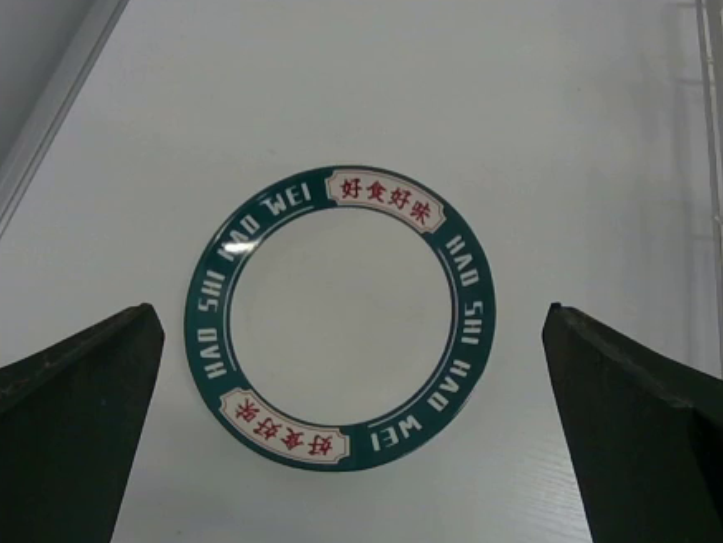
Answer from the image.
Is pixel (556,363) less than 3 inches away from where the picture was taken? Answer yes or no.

No

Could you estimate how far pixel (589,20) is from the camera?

17.3 inches

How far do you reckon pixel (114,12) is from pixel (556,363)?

19.4 inches

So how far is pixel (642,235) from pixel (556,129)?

3.5 inches

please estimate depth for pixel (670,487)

3.5 inches

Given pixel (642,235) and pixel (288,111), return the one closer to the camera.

Pixel (642,235)

